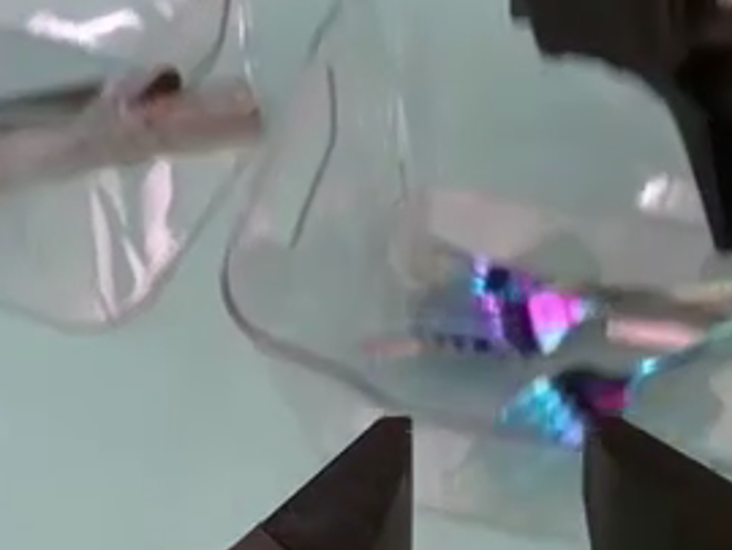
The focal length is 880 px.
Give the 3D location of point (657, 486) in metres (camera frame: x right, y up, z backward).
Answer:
(0.028, -0.020, -0.082)

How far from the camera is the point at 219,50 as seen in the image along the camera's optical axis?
445 millimetres

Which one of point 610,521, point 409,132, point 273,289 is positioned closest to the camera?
point 610,521

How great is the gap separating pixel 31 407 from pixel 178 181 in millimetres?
119

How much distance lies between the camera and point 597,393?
0.312m

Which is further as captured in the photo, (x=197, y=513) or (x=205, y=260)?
(x=205, y=260)

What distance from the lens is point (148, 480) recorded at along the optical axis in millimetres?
318

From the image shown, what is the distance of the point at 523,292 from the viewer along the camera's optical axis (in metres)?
0.340

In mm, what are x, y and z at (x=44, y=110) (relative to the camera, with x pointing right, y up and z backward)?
(-151, 77, -425)

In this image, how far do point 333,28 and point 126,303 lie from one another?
0.183 meters

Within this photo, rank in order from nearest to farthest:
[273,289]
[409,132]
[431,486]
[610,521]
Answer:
[610,521] < [431,486] < [273,289] < [409,132]

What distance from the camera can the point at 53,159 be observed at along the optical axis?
41.1 cm

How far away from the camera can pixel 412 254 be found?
0.366m

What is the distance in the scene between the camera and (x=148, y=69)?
1.446 feet

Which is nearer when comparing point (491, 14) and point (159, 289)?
point (159, 289)

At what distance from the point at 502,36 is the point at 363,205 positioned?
0.128 meters

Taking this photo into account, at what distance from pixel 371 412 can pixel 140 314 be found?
10.5 cm

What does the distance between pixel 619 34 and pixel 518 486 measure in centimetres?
16.0

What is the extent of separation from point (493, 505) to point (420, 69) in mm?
224

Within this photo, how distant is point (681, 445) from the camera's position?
12.20 inches

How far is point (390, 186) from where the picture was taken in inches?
15.39

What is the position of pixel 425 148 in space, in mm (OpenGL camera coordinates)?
(28, 58, -403)

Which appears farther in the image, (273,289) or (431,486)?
(273,289)
